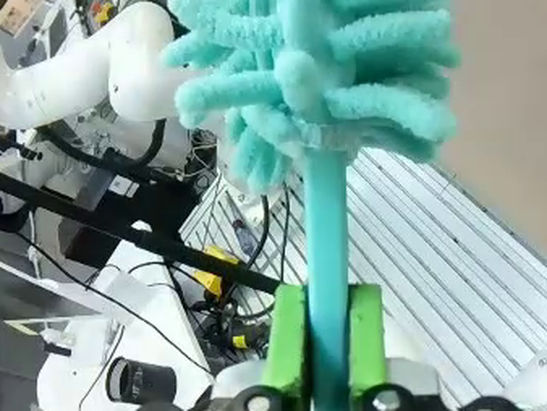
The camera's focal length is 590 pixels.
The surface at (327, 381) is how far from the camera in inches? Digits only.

5.5

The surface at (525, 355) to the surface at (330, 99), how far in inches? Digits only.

25.5

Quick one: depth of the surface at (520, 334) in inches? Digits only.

26.5

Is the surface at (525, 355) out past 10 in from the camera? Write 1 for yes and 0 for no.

1

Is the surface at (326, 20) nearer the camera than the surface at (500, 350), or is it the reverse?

surface at (326, 20)

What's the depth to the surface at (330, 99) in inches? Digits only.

4.8

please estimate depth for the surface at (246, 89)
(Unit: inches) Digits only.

5.1

